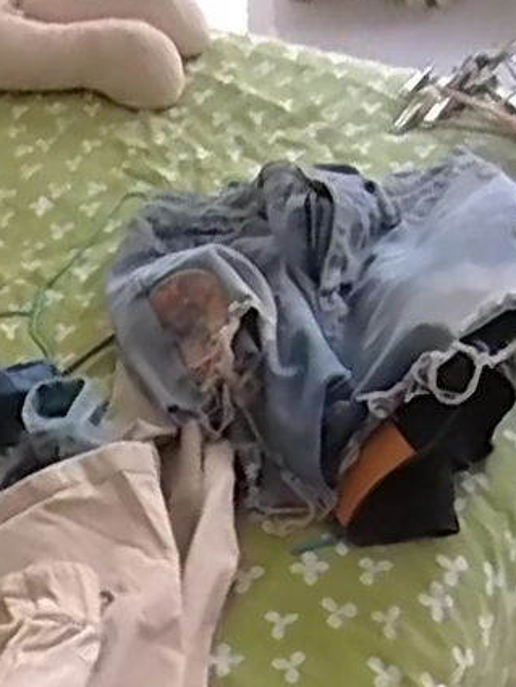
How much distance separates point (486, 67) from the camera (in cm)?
131.5

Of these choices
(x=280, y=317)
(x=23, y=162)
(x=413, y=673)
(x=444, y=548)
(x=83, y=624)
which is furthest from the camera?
(x=23, y=162)

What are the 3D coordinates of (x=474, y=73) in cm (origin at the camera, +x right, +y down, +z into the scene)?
(26.6, -32.5, 132.3)

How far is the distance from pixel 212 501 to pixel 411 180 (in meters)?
0.457

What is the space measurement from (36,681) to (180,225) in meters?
0.655

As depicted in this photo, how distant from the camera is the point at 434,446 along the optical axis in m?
0.760

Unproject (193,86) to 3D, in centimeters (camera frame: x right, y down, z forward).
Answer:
(-8.1, -31.5, 133.9)

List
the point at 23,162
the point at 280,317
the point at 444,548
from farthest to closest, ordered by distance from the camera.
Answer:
1. the point at 23,162
2. the point at 280,317
3. the point at 444,548

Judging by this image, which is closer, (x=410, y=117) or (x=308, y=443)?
(x=308, y=443)

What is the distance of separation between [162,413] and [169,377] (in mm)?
58

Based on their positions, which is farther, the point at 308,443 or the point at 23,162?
the point at 23,162

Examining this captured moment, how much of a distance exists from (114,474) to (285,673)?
0.594 feet

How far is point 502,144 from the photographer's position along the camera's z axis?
1.214m

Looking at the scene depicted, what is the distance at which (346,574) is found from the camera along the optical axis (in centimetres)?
74.5

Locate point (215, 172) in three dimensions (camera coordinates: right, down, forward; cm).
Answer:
(-4.9, -19.3, 122.0)

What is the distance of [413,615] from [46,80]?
0.903m

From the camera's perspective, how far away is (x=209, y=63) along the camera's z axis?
1398 millimetres

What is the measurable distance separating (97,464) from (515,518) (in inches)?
13.60

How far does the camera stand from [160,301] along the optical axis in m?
0.888

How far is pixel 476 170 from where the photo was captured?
3.263 ft

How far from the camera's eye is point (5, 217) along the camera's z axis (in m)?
1.151

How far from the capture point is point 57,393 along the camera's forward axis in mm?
828
